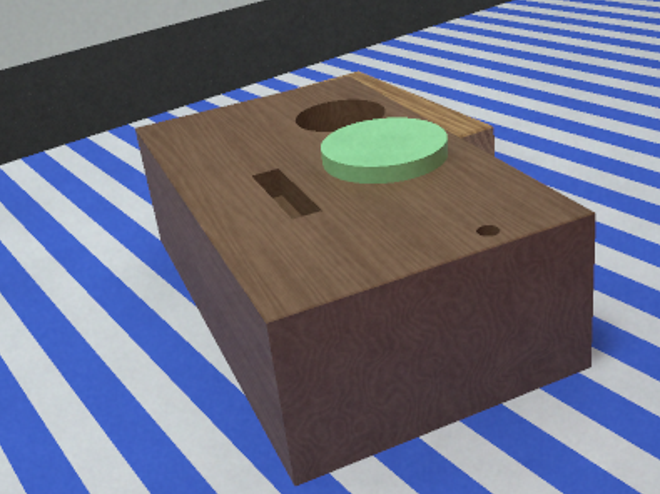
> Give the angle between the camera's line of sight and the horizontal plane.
29 degrees
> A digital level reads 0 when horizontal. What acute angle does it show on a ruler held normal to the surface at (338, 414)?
0 degrees
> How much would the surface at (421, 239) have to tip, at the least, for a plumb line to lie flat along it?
90 degrees
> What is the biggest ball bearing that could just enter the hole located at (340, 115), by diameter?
0.04 m
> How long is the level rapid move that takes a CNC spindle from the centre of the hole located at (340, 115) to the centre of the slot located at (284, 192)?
0.09 m
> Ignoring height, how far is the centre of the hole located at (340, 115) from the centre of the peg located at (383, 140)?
0.06 m
